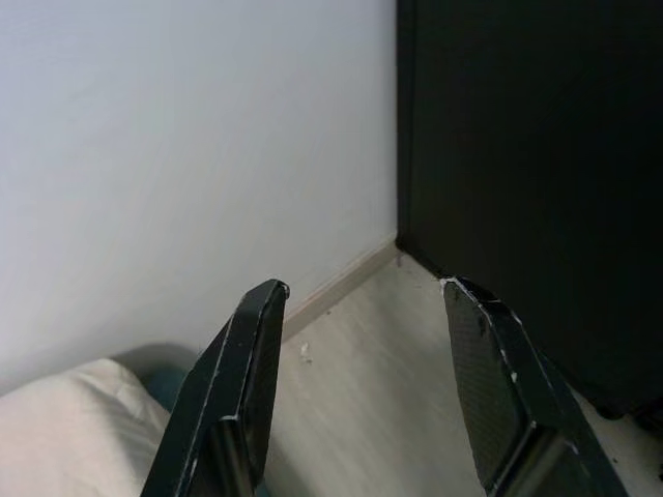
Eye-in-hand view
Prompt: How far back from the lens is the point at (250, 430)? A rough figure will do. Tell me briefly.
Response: It's roughly 7 centimeters from the lens.

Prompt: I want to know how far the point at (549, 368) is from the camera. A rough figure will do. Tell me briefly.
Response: Its depth is about 7 centimeters.

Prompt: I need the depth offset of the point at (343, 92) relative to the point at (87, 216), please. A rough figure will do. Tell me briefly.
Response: Roughly 11 centimeters.

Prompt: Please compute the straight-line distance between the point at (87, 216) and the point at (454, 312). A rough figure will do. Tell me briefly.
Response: approx 42 centimeters

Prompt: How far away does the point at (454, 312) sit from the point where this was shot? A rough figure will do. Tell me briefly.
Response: The depth is 11 centimeters.

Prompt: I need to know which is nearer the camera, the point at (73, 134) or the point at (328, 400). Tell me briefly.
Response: The closer one is the point at (73, 134).

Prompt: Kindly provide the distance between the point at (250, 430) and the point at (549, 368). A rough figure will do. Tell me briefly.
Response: About 5 centimeters.

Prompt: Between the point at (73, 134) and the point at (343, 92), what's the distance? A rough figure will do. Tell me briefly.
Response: About 30 centimeters, straight-line.

